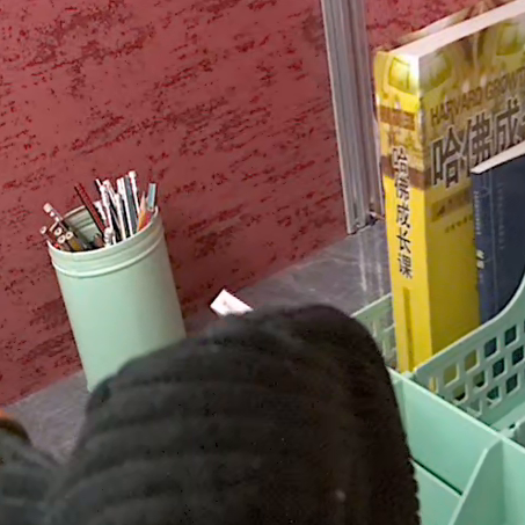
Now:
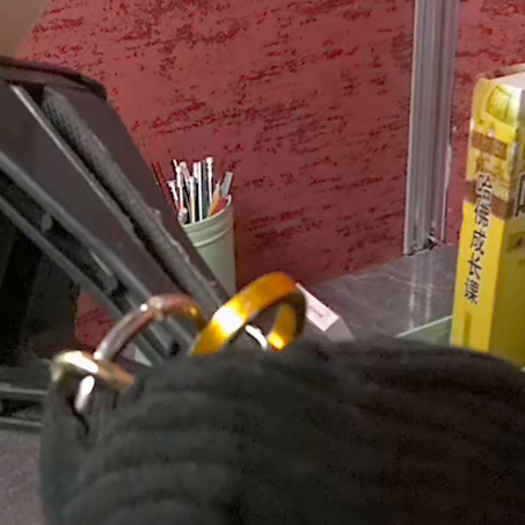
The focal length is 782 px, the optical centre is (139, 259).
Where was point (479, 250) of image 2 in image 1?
[405, 224]
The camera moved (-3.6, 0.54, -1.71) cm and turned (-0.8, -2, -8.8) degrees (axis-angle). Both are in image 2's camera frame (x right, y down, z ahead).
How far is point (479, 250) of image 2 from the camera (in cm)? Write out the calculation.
Same point in image 1: (405, 224)
Lens distortion: small
With the camera's turn undone = (405, 224) rotated by (0.8, 2, 8.8) degrees = (439, 256)
Disparity in x = 439 - 479 = -40 px
Pixels from centre = 439 - 139 = 300 px
Depth = (focal length × move right - pixels from centre × move ahead) / disparity = (782 × (-3.6) - 300 × (-1.71)) / (-40) = (-2815.2 - (-513)) / (-40) = -2302.2 / (-40) = 57.6 cm
